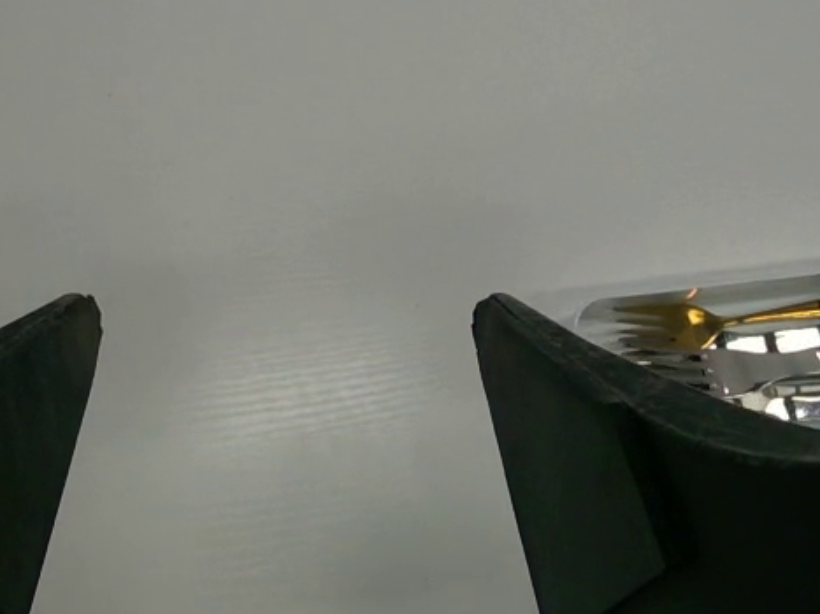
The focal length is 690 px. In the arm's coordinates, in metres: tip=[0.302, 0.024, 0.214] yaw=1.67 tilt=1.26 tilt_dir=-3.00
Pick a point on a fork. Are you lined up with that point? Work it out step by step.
Fork: pixel (661, 327)
Spot straight below the gripper: (348, 407)
Gap right in the picture ≈ 0.150 m
Gap up in the picture ≈ 0.033 m
Picture right, in the arm's axes = (cos(yaw), sin(yaw)) = (cos(1.67), sin(1.67)) = (-0.099, 0.995)
Picture up, in the arm's axes = (-sin(yaw), cos(yaw)) = (-0.995, -0.099)
Move = gap right * picture right + gap up * picture up = 0.150 * (-0.099, 0.995) + 0.033 * (-0.995, -0.099) = (-0.048, 0.146) m
Goal = tip + move = (0.302, 0.024) + (-0.048, 0.146) = (0.254, 0.170) m
Length of the move = sqrt((-0.048)^2 + 0.146^2) = 0.154 m
Lined up (within 0.02 m)? 0.154 >= 0.02, so no
